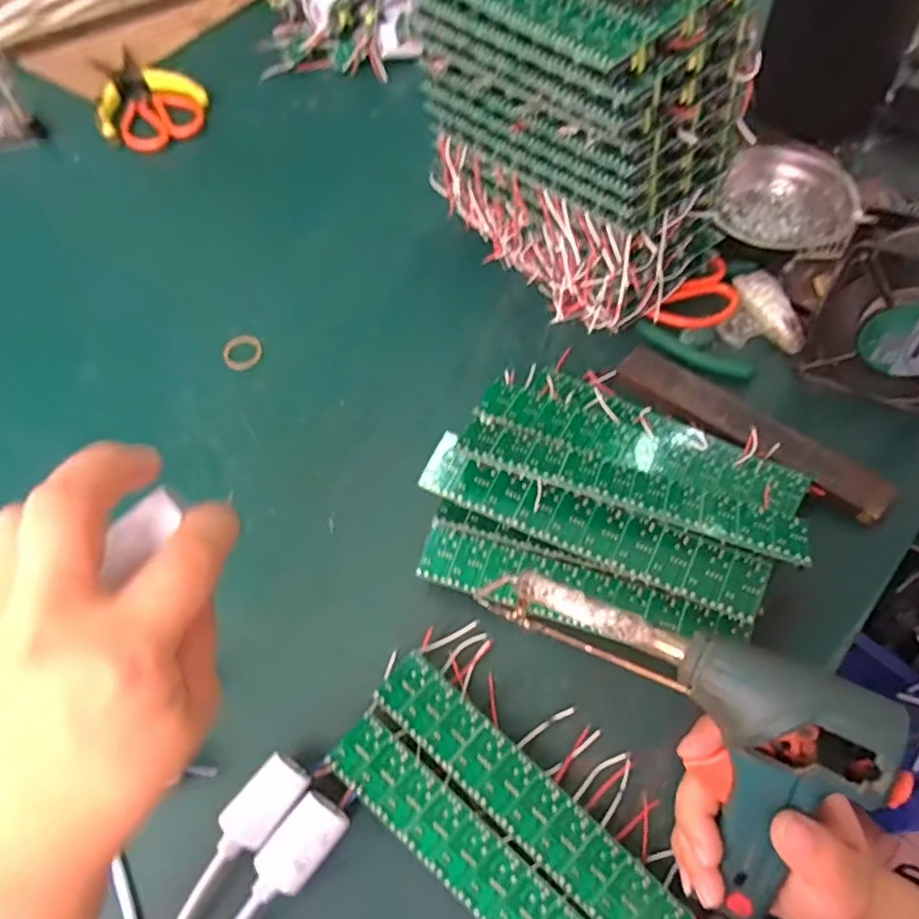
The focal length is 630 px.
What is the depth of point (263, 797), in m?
0.33
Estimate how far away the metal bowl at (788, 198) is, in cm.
53.6
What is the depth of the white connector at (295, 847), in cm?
33.2
